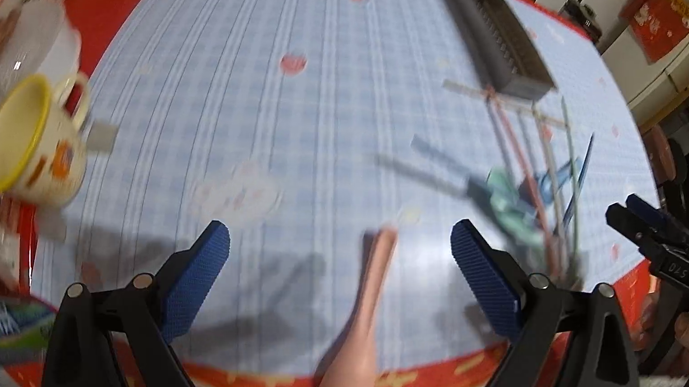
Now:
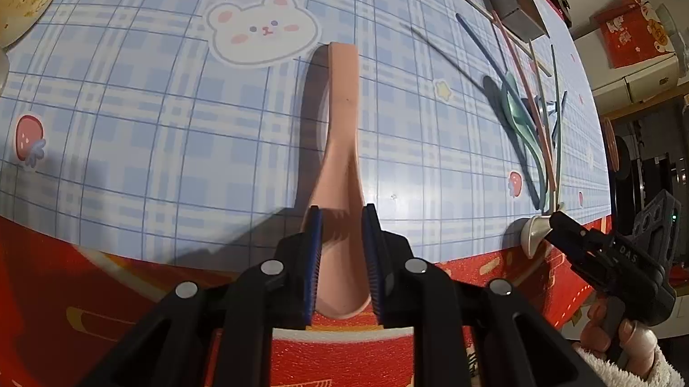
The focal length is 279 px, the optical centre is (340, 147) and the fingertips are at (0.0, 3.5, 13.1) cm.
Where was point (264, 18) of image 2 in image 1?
[235, 188]
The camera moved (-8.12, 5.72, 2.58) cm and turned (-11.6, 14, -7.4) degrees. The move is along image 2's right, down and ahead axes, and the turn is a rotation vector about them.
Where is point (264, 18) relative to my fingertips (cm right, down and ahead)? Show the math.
Same point in image 1: (235, 188)
Lens distortion: large, but it has little effect on this depth
Without the rotation = (235, 188) rotated by (11.6, -14, 7.4) degrees = (147, 112)
Disparity in x = 147 - 264 = -117 px
Pixels from centre = 147 - 340 = -193 px
Depth = (focal length × move right - pixels from centre × move ahead) / disparity = (279 × (-8.12) - (-193) × 2.58) / (-117) = (-2265.48 - (-497.94)) / (-117) = -1767.54 / (-117) = 15.1 cm
Right of the camera ≈ -4.7 cm
Down from the camera ≈ -7.8 cm
Offset = (right, down, depth) - fingertips = (-4.7, -7.8, 15.1) - (0.0, 3.5, 13.1) = (-4.7, -11.3, 2.0) cm
Between the fingers? no
